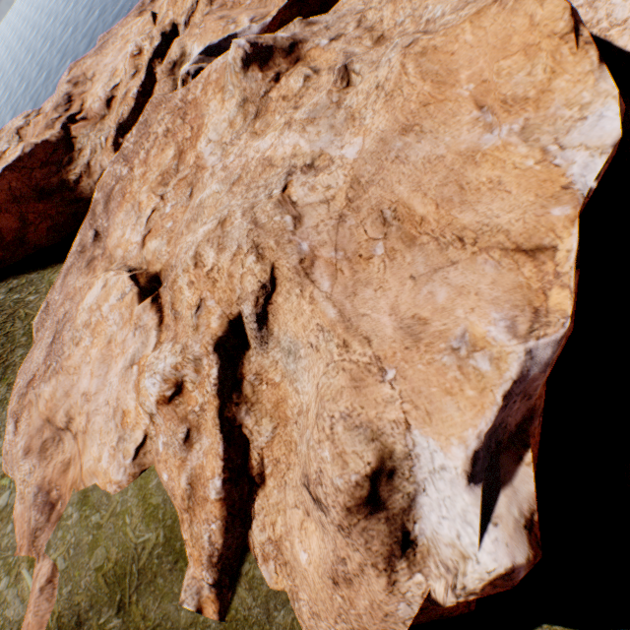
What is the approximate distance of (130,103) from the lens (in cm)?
3625

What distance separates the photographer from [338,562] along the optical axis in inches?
428

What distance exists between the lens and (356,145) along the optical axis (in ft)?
53.6

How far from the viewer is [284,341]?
48.3 ft

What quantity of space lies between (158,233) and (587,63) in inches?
1004

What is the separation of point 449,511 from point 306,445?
524 centimetres

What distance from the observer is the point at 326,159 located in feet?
55.5

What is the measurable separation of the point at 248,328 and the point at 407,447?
910 centimetres

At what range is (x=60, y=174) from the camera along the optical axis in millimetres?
36875

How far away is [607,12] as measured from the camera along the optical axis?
19188mm

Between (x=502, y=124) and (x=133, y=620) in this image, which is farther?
(x=133, y=620)

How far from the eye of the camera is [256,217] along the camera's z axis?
1631 cm

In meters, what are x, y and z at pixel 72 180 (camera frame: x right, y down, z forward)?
(-27.95, -15.48, 36.28)

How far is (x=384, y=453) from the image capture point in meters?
10.3

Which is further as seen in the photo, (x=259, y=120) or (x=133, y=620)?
(x=259, y=120)

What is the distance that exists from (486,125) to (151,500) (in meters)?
23.3

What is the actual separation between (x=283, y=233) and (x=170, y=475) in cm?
1312

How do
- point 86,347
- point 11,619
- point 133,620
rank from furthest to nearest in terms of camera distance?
point 86,347 > point 11,619 > point 133,620

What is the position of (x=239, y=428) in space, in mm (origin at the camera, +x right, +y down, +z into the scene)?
(-3541, 5346, 14812)

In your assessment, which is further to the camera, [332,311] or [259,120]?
[259,120]

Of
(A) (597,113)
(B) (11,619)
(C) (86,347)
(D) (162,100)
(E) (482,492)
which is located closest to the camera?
(E) (482,492)

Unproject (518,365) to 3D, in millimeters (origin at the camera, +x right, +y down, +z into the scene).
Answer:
(6367, 1588, 9867)

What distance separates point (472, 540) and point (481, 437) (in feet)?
8.80
